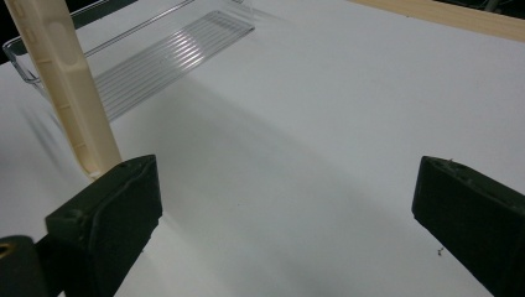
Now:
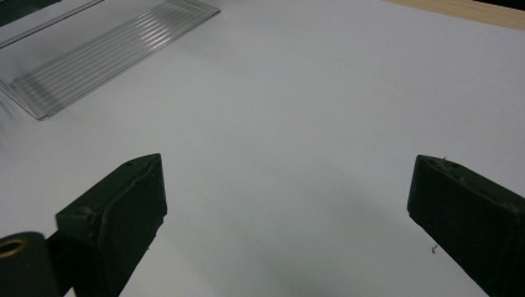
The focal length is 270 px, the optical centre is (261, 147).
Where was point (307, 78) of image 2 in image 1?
[345, 97]
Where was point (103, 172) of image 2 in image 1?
hidden
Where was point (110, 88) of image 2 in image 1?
[152, 104]
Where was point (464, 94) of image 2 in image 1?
[512, 117]
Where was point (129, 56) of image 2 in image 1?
[168, 72]
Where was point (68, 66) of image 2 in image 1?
[112, 81]
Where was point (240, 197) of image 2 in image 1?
[284, 217]
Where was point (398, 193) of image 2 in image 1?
hidden
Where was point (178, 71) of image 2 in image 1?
[217, 87]
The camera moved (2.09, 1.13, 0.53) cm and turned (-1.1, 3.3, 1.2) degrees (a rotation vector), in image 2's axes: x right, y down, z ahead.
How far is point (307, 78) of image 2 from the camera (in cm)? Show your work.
In image 1: (345, 97)
Lens distortion: small
Corrected for the turn = (345, 97) rotated by (1.1, -3.3, -1.2) degrees = (327, 91)
Shift in x = 327 - 307 = 20 px
Pixels from centre = 327 - 261 = 66 px
Depth = (focal length × move right - pixels from centre × move ahead) / shift = (270 × 2.09 - 66 × 0.53) / 20 = (564.3 - 34.98) / 20 = 529.32 / 20 = 26.5 cm
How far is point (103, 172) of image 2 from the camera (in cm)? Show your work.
In image 1: hidden, so can't triangulate
Estimated depth ≈ 21.9 cm
